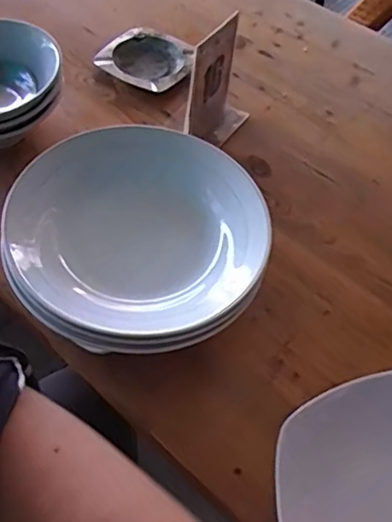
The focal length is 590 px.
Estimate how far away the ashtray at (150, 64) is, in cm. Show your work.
Edges: (106, 44), (187, 76)
Real size ≈ 10.7 cm
Apparent size = √((187 - 106)² + (76 - 44)²) = 87 px
Distance from the camera = focal length · real size / apparent size = 590 · 10.7 / 87 = 72.6 cm
